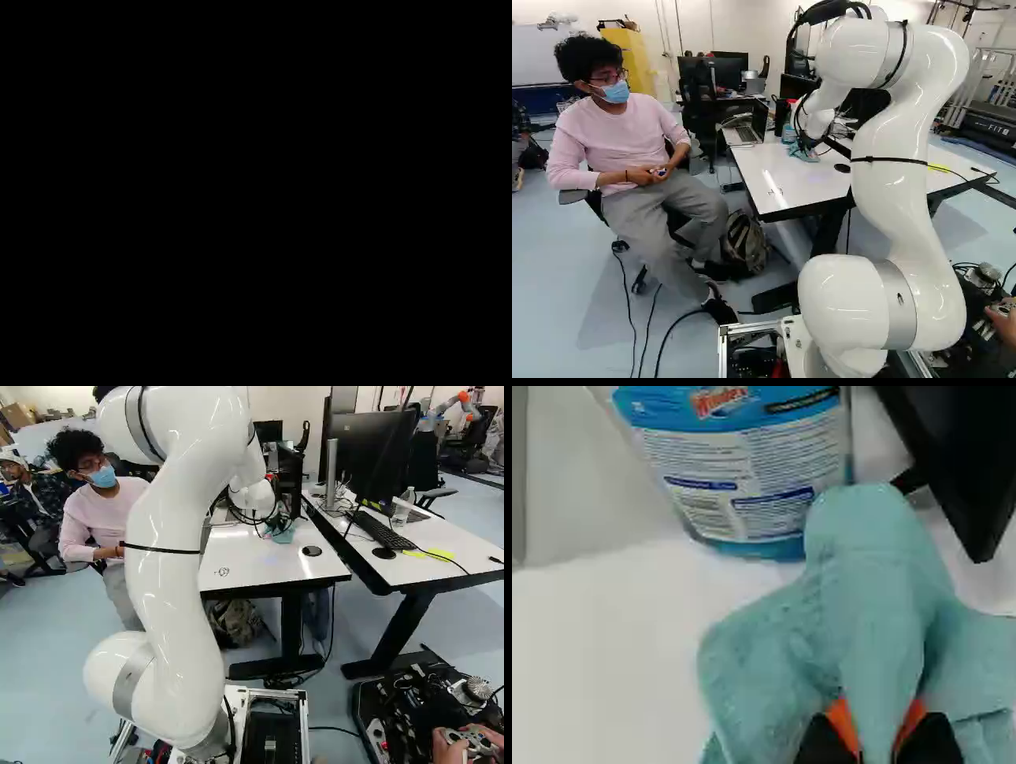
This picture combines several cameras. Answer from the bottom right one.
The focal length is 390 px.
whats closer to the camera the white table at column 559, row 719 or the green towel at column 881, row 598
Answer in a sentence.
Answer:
Of the green towel at column 881, row 598 and the white table at column 559, row 719, the one nearer the lens is the green towel.
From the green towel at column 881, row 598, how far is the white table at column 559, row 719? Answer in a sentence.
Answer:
The green towel at column 881, row 598 and the white table at column 559, row 719 sit about 19 cm from each other.
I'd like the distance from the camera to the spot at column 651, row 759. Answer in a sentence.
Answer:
The camera is separated from the spot at column 651, row 759 by 22 cm.
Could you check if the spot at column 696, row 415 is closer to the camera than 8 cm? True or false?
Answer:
false
